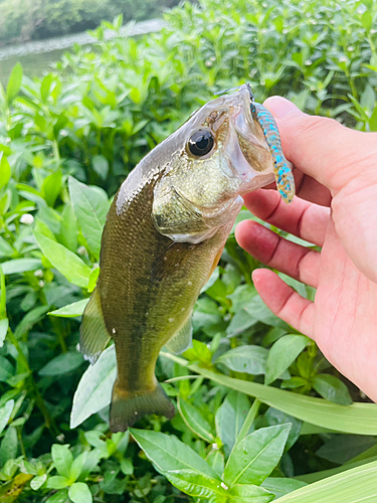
the fish at (173,241) physical width: 3 inches.
max dimension of the fish at (173,241): 9 inches.
the green leaf at (171,454) est. width: 1 inch.
farther of the green leaf at (171,454) and the blue soft plastic lure at (274,149): The green leaf.
line length the blue soft plastic lure at (274,149) to the green leaf at (171,454): 8 inches.
